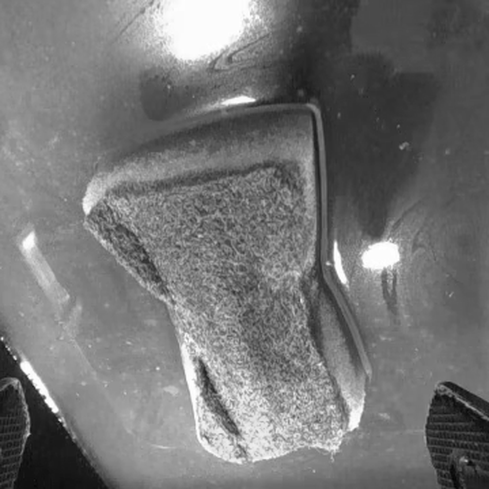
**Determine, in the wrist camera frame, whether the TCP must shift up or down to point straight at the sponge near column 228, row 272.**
up

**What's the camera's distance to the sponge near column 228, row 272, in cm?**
9.8

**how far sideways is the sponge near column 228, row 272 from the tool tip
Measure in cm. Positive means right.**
0.1

